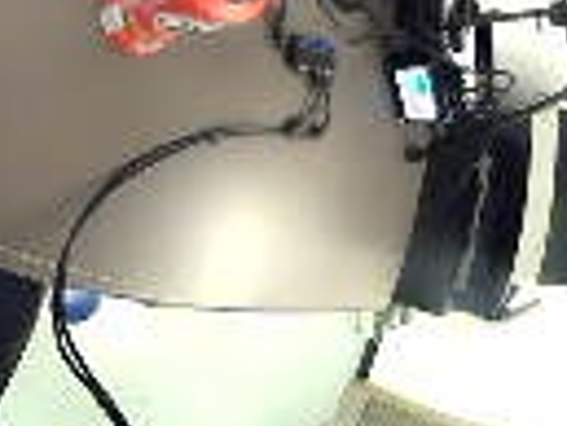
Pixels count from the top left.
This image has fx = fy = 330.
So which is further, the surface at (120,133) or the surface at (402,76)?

Given the surface at (120,133) and the surface at (402,76), the farther one from the lens is the surface at (402,76).

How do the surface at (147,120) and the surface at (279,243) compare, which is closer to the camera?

Between the surface at (147,120) and the surface at (279,243), the one closer to the camera is the surface at (147,120).

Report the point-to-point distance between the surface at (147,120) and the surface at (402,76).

The real-world distance between the surface at (147,120) and the surface at (402,76) is approximately 45.3 cm.

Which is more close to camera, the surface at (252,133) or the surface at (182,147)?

When the surface at (252,133) and the surface at (182,147) are compared by distance to the camera, the closer is the surface at (182,147).

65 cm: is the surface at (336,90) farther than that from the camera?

no

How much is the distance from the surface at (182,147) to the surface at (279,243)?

The direct distance between the surface at (182,147) and the surface at (279,243) works out to 19.8 cm.

